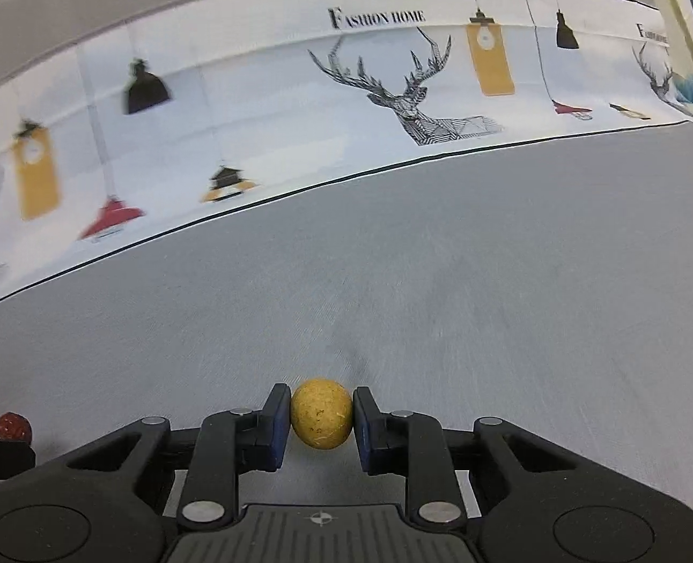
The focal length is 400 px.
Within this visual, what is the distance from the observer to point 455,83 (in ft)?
1.533

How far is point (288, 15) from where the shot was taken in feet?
1.290

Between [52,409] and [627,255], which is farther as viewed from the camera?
[627,255]

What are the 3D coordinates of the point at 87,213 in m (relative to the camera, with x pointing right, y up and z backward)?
(-0.288, 0.080, -0.378)

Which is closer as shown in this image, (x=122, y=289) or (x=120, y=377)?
(x=120, y=377)

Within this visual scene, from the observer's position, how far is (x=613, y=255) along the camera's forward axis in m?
0.251

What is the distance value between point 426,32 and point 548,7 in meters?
0.236

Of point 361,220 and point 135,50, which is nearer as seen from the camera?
point 361,220

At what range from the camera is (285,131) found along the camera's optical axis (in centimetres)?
42.9

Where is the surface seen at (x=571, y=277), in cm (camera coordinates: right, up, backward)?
(15.1, 0.4, -24.0)

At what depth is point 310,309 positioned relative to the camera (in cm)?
24.7

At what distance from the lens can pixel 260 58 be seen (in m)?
0.405

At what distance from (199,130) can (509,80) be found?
416mm

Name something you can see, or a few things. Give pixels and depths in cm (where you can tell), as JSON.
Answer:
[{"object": "white printed band", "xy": [272, 119]}, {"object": "round yellow fruit", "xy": [320, 420], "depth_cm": 12.0}]

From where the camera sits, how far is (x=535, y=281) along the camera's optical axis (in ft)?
0.794

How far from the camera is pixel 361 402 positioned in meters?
0.120

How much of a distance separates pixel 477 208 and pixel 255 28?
12.73 inches

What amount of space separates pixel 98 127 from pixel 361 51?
0.324 meters
